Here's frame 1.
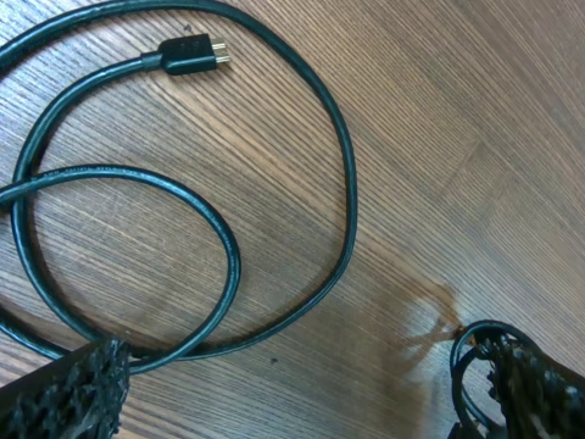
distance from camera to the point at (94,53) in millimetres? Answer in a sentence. The depth of the point at (94,53) is 163 millimetres.
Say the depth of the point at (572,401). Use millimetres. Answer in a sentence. The z-distance from the camera to the point at (572,401) is 68 millimetres.
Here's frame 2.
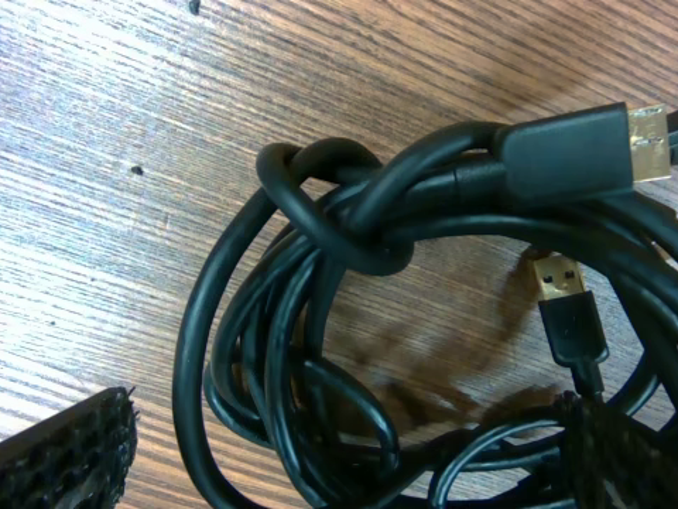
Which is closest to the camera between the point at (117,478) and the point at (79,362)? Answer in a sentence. Between the point at (117,478) and the point at (79,362), the one closer to the camera is the point at (117,478).
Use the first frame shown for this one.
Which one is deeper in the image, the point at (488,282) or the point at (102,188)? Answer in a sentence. Depth comparison of the point at (102,188) and the point at (488,282): the farther is the point at (488,282).
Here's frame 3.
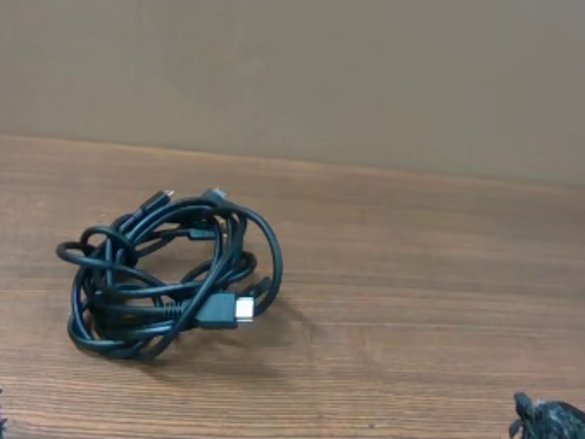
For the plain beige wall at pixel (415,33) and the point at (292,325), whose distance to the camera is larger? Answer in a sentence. Given the plain beige wall at pixel (415,33) and the point at (292,325), the farther one from the lens is the plain beige wall at pixel (415,33).
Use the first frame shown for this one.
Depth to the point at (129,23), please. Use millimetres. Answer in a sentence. Looking through the camera, the point at (129,23) is about 166 millimetres away.
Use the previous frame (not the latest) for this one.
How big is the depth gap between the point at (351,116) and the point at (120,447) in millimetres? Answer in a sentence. Relative to the camera, the point at (351,116) is deeper than the point at (120,447) by 32 millimetres.
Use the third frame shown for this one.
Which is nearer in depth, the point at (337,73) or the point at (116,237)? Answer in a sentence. Of the two, the point at (337,73) and the point at (116,237), the one nearest the camera is the point at (116,237).
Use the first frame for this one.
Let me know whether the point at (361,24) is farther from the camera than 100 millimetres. Yes.
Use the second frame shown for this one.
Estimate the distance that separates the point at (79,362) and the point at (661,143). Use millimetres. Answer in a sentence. The 3D distance between the point at (79,362) and the point at (661,143) comes to 163 millimetres.
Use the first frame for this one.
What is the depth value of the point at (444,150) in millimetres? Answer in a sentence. Looking through the camera, the point at (444,150) is about 225 millimetres away.
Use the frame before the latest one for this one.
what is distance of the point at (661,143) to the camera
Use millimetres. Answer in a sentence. Looking through the camera, the point at (661,143) is about 77 millimetres away.
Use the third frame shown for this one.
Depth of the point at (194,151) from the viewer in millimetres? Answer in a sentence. The range from the camera to the point at (194,151) is 610 millimetres.
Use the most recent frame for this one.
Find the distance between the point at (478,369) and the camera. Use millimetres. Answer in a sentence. The z-distance from the camera to the point at (478,369) is 370 millimetres.
